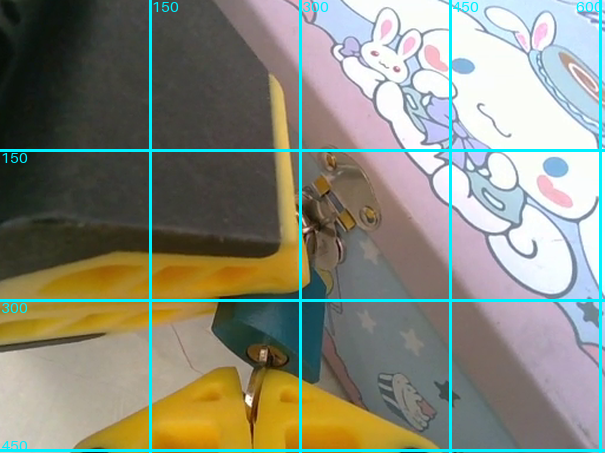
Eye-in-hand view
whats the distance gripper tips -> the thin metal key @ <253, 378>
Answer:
0.8 cm
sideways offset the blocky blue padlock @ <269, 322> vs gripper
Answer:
0.3 cm right
